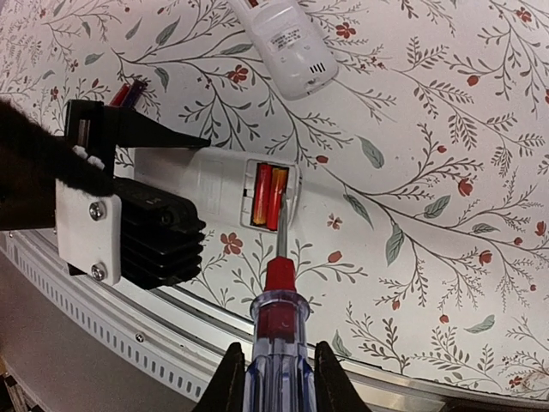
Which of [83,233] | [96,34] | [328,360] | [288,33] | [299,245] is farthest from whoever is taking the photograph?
[96,34]

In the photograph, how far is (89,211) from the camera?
0.092 meters

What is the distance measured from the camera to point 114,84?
23.9 centimetres

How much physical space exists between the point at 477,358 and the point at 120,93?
391mm

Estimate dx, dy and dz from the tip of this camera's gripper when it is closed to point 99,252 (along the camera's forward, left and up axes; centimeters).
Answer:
(0.2, 6.8, 3.4)

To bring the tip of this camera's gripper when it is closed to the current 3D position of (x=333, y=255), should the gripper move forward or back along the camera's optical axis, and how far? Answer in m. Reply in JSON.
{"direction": "forward", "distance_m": 0.113}

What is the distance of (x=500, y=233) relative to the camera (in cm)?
17.4

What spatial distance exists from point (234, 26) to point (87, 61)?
176 mm

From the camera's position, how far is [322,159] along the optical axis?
0.201 meters

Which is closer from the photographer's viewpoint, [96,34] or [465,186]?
[465,186]

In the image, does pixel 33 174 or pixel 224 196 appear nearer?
pixel 33 174

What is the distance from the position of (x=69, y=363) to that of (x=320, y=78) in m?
0.472

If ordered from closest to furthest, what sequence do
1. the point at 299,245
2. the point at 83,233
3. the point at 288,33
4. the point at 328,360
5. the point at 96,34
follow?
the point at 328,360, the point at 83,233, the point at 288,33, the point at 299,245, the point at 96,34

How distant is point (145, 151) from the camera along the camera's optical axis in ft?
0.726

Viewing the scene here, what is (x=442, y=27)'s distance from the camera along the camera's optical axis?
16.8 centimetres

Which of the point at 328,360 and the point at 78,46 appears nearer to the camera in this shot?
the point at 328,360

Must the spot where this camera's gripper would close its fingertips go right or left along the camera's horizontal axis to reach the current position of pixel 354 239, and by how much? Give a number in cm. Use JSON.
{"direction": "right", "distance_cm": 5.4}

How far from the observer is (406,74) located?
18.0 centimetres

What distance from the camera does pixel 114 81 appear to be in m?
0.239

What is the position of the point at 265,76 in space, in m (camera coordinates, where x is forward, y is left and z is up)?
(0.205, 0.008, 0.095)

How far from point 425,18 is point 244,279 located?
24.8 cm

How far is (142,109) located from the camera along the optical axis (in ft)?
0.764

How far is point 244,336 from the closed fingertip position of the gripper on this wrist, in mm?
158

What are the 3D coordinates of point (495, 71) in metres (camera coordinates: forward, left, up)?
(0.161, -0.164, 0.100)

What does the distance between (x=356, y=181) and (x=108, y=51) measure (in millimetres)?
270

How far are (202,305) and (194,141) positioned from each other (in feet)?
0.455

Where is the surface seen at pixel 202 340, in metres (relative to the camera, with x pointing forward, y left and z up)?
(0.244, 0.068, -0.125)
